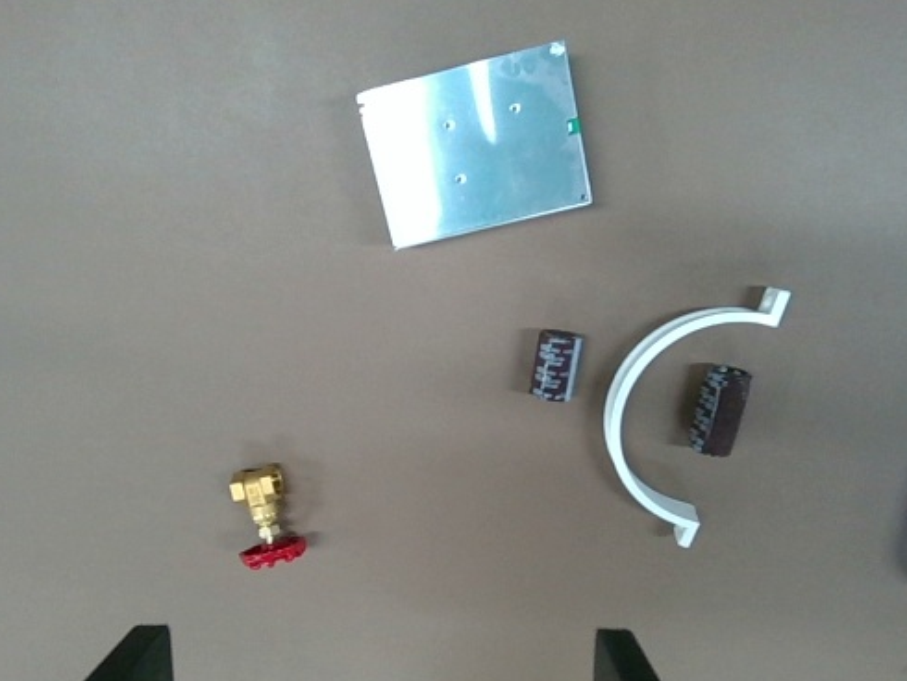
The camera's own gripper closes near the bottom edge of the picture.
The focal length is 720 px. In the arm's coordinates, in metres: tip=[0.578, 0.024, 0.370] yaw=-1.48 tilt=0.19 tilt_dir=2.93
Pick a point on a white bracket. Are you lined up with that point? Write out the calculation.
White bracket: pixel (670, 509)
Where the gripper would land: (442, 343)
Error right in the image ≈ 0.169 m
Error up in the image ≈ -0.123 m
Image right, in the arm's axes = (cos(yaw), sin(yaw)) = (cos(-1.48), sin(-1.48)) = (0.091, -0.996)
Image up, in the arm's axes = (-sin(yaw), cos(yaw)) = (0.996, 0.091)
Move = error right · image right + error up · image up = 0.169 · (0.091, -0.996) + (-0.123) · (0.996, 0.091) = (-0.107, -0.180) m
New position = tip + move = (0.578, 0.024) + (-0.107, -0.180) = (0.471, -0.156) m
Length of the move = √((-0.107)² + (-0.180)²) = 0.209 m
Lined up (within 0.02 m)? 0.209 ≥ 0.02, so no
